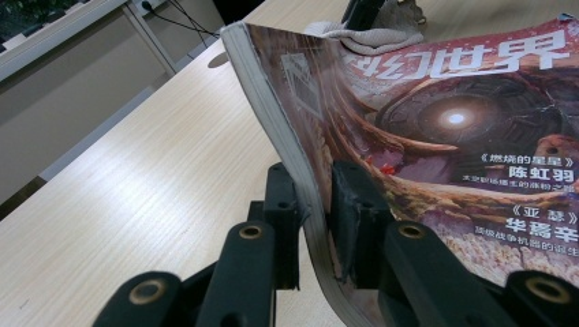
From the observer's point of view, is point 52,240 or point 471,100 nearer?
point 471,100

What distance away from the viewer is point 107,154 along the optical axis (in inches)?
15.31

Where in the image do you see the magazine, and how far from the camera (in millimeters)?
[436,130], 197 millimeters

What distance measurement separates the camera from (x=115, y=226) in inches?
10.88

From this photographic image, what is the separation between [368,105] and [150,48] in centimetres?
182.2

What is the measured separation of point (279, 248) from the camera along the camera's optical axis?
0.262 feet

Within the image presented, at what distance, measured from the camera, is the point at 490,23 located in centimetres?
26.8

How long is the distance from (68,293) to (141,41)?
1787 millimetres

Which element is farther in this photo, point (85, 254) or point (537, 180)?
point (85, 254)

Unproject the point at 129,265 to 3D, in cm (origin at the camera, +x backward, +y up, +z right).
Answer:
(-23.5, -8.1, -12.8)

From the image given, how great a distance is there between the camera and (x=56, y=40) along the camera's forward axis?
1.383 metres

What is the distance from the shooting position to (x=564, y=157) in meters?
0.152

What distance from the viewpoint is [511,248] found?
0.136 meters

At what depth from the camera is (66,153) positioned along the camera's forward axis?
5.133 ft

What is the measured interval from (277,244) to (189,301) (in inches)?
1.00

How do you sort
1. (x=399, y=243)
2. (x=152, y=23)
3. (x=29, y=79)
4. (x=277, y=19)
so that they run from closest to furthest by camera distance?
(x=399, y=243) < (x=277, y=19) < (x=29, y=79) < (x=152, y=23)

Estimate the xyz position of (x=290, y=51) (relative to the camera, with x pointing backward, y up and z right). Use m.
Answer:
(-0.136, 0.052, 0.000)

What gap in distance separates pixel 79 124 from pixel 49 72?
0.910 ft
